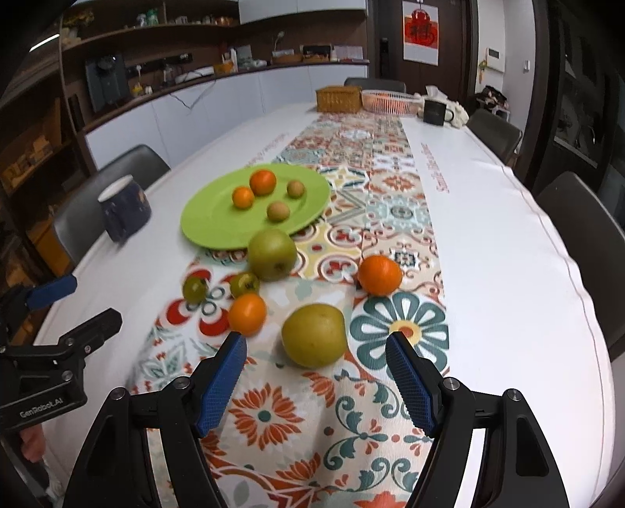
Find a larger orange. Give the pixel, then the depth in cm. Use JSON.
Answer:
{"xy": [380, 274], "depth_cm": 19.8}

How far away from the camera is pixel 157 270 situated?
0.863 ft

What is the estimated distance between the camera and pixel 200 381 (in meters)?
0.075

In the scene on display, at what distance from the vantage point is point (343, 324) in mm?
169

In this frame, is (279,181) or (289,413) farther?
(279,181)

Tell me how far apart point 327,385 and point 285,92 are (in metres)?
2.104

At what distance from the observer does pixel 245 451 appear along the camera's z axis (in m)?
0.133

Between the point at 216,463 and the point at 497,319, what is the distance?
0.926ft

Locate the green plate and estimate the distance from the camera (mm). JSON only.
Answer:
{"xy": [211, 222], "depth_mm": 307}

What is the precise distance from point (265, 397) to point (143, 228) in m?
0.355

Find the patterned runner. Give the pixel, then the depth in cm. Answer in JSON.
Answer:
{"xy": [390, 203], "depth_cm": 32.4}

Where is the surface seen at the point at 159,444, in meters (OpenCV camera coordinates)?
(-0.131, 0.146, 0.127)

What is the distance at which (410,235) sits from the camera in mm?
278

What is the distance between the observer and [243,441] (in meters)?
0.139

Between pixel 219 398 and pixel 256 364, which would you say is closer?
pixel 219 398

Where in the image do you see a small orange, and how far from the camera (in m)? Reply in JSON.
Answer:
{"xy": [247, 313], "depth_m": 0.186}

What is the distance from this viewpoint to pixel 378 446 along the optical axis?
0.436ft

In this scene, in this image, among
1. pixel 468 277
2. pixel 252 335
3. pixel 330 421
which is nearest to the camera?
pixel 330 421

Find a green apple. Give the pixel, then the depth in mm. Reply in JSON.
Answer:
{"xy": [272, 254], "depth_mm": 213}

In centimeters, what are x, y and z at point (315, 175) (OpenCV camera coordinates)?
(-0.1, -14.4, 35.0)

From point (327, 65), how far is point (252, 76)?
585 millimetres

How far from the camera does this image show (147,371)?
0.173 metres

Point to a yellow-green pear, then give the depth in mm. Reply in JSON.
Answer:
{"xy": [313, 335], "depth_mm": 157}
